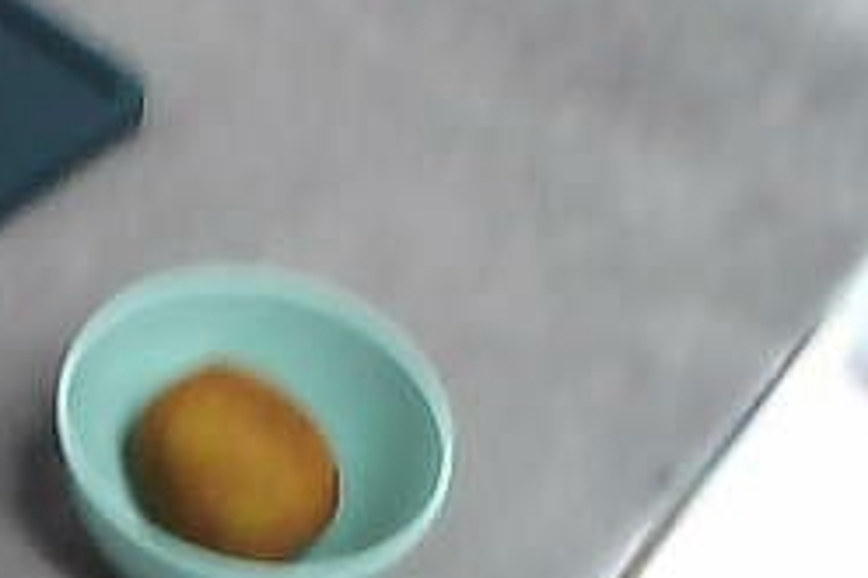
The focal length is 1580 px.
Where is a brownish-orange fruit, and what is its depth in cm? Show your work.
Location: (236, 471)
Opposite edges: (160, 396), (308, 545)
Span in pixels = sqrt((308 - 160)**2 + (545 - 396)**2) = 210 px
Real span ~ 6.7 cm
Distance from the camera = focal length * real span / span in pixels = 1580 * 6.7 / 210 = 50.4 cm
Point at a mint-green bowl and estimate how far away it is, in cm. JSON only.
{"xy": [320, 341], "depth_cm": 51.8}
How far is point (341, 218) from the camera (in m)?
0.627
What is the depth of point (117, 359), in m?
0.500
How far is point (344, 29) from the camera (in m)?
0.709
